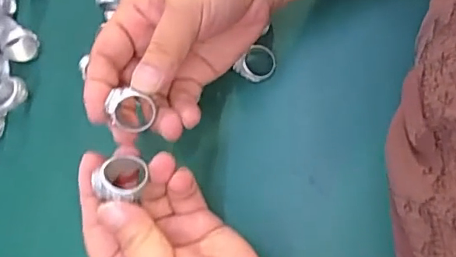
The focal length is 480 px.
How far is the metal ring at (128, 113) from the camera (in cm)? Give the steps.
Endpoints: (105, 109), (157, 109)
True span ≈ 2.9 cm
Span in the image = 157 - 105 = 52 px
Distance = focal length × true span / span in the image = 480 × 2.9 / 52 = 26.8 cm
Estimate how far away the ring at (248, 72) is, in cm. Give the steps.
Endpoints: (271, 49), (244, 78)
True span ≈ 2.9 cm
Span in the image = √((271 - 244)² + (78 - 49)²) = 40 px
Distance = focal length × true span / span in the image = 480 × 2.9 / 40 = 34.8 cm
